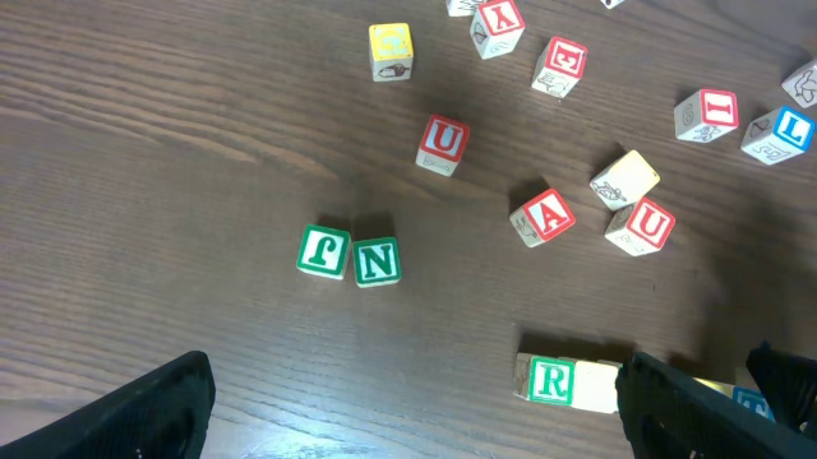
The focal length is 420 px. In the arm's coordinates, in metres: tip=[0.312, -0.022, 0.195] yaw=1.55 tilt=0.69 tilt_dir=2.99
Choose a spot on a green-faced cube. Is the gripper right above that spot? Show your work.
Green-faced cube: pixel (324, 244)
Going straight down, the gripper lands at: (376, 343)
Offset right in the picture ≈ -0.037 m
Offset up in the picture ≈ 0.064 m
Picture right, in the arm's axes = (cos(yaw), sin(yaw)) = (cos(1.55), sin(1.55)) = (0.021, 1.000)
Picture up, in the arm's axes = (-sin(yaw), cos(yaw)) = (-1.000, 0.021)
Move = offset right · picture right + offset up · picture up = -0.037 · (0.021, 1.000) + 0.064 · (-1.000, 0.021) = (-0.065, -0.036) m
New position = tip + move = (0.312, -0.022) + (-0.065, -0.036) = (0.247, -0.058) m
Length of the move = √((-0.065)² + (-0.036)²) = 0.074 m
Lined up (within 0.02 m)? 0.074 ≥ 0.02, so no
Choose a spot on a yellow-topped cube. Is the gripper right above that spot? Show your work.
Yellow-topped cube: pixel (389, 45)
Going straight down, the gripper lands at: (376, 343)
Offset right in the picture ≈ 0.002 m
Offset up in the picture ≈ 0.214 m
Picture right, in the arm's axes = (cos(yaw), sin(yaw)) = (cos(1.55), sin(1.55)) = (0.021, 1.000)
Picture up, in the arm's axes = (-sin(yaw), cos(yaw)) = (-1.000, 0.021)
Move = offset right · picture right + offset up · picture up = 0.002 · (0.021, 1.000) + 0.214 · (-1.000, 0.021) = (-0.214, 0.006) m
New position = tip + move = (0.312, -0.022) + (-0.214, 0.006) = (0.098, -0.016) m
Length of the move = √((-0.214)² + 0.006²) = 0.214 m
Lined up (within 0.02 m)? 0.214 ≥ 0.02, so no
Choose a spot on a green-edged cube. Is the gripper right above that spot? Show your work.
Green-edged cube: pixel (543, 374)
Going straight down, the gripper lands at: (376, 343)
Offset right in the picture ≈ 0.107 m
Offset up in the picture ≈ -0.017 m
Picture right, in the arm's axes = (cos(yaw), sin(yaw)) = (cos(1.55), sin(1.55)) = (0.021, 1.000)
Picture up, in the arm's axes = (-sin(yaw), cos(yaw)) = (-1.000, 0.021)
Move = offset right · picture right + offset up · picture up = 0.107 · (0.021, 1.000) + (-0.017) · (-1.000, 0.021) = (0.019, 0.107) m
New position = tip + move = (0.312, -0.022) + (0.019, 0.107) = (0.331, 0.085) m
Length of the move = √(0.019² + 0.107²) = 0.109 m
Lined up (within 0.02 m)? 0.109 ≥ 0.02, so no
